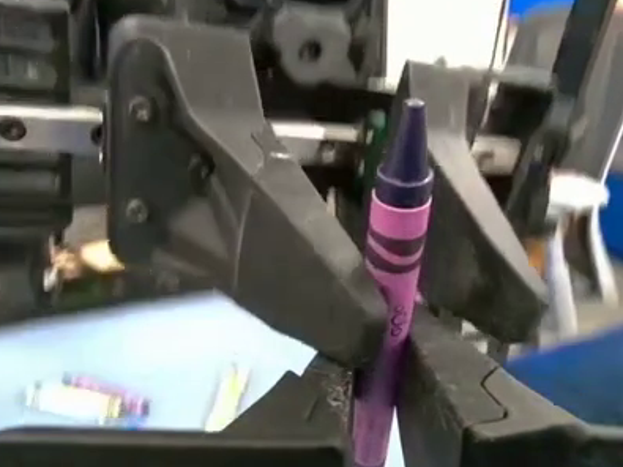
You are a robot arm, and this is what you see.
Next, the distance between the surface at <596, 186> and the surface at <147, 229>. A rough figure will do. ~109 cm.
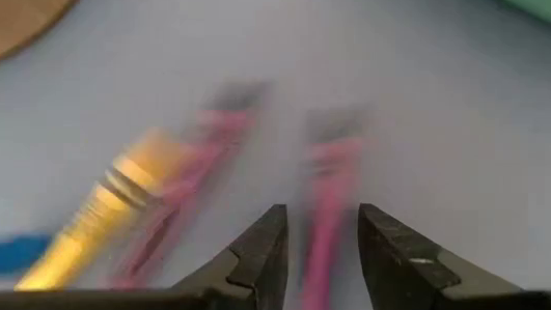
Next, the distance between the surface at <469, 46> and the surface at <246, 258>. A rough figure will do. ~11 cm.
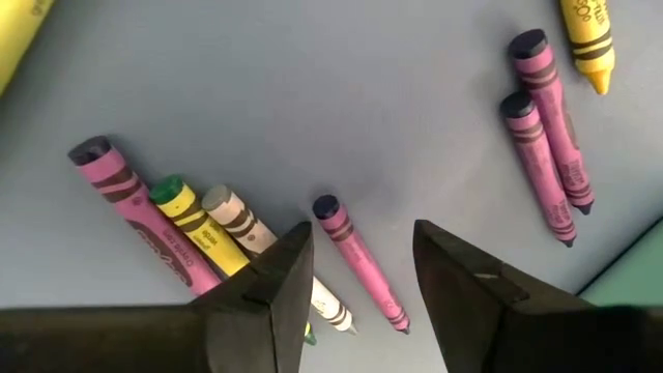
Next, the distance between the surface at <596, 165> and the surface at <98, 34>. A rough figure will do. ~16 cm.
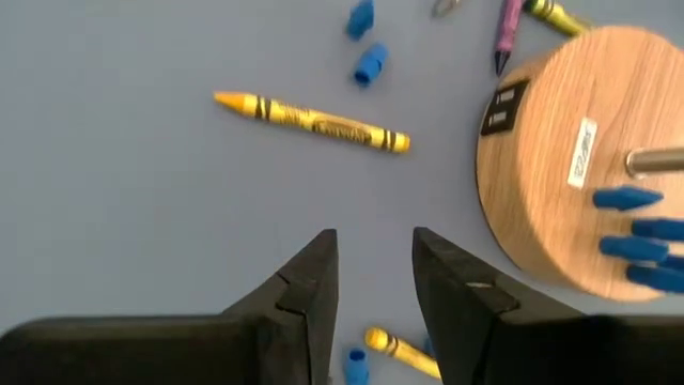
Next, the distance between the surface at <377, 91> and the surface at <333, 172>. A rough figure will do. ~5 cm.
